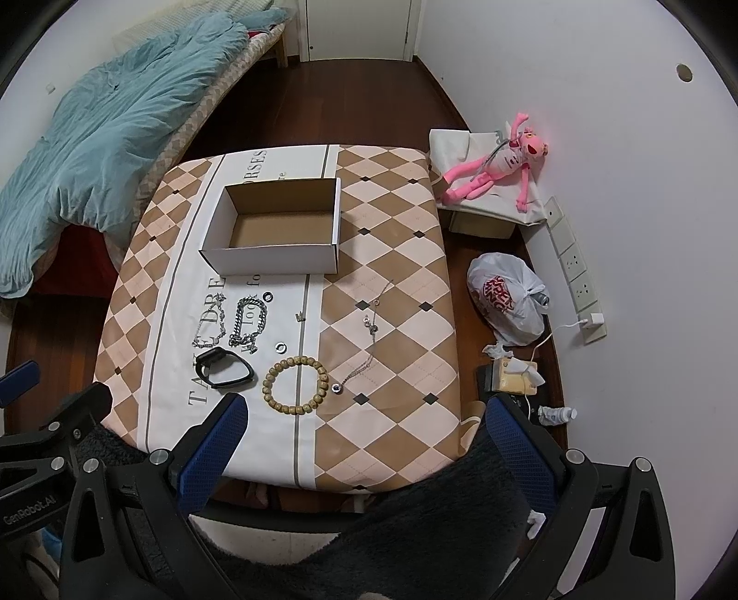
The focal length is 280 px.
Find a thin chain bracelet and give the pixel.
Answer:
[210, 323]

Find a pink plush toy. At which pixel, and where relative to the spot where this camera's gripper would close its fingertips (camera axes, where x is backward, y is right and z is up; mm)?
[498,161], offset (-631, 431, 533)

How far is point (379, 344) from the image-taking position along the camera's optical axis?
0.356 metres

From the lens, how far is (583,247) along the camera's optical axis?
58.9 centimetres

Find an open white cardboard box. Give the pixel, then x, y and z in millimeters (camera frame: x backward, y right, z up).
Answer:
(276, 235), at (-409, -136, 120)

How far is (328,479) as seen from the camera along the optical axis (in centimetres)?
29.4

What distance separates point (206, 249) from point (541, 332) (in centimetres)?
87.8

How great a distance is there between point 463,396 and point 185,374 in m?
0.713

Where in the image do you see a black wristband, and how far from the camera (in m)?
(223, 364), 0.335 m

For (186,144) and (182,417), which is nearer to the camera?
(182,417)

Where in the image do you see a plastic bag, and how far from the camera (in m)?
(507,300), 0.687 m

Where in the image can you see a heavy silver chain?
[249, 323]

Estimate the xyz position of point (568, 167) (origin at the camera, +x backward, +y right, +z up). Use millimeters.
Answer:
(-574, 575, 416)

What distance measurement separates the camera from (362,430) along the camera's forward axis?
31.6 cm

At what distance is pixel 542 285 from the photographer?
700 mm

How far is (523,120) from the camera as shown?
2.157 ft

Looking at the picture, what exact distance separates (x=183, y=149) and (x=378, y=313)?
0.753 m

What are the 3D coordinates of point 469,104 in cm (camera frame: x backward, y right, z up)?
(-106.8, 51.9, 104.8)

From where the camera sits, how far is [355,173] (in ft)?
1.534

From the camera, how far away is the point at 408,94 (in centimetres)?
141.8

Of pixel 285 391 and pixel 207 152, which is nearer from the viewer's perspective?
pixel 285 391

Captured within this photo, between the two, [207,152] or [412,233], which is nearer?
[412,233]

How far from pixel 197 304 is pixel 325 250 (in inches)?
8.24
